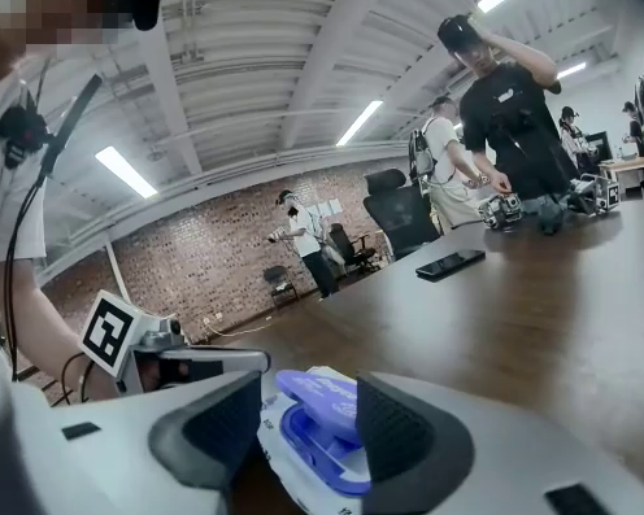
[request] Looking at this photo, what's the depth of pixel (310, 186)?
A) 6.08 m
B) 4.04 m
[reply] B) 4.04 m
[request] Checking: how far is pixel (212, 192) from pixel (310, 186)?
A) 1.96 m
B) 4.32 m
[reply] A) 1.96 m
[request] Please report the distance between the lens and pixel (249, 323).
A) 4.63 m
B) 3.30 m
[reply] B) 3.30 m
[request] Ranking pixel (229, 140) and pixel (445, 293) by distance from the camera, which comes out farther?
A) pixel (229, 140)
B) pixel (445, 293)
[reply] A) pixel (229, 140)
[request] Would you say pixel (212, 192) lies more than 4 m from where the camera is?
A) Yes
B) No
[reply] B) No
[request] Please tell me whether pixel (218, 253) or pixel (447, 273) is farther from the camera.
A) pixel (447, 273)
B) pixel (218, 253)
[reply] B) pixel (218, 253)
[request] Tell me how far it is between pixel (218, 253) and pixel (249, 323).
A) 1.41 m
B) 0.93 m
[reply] A) 1.41 m
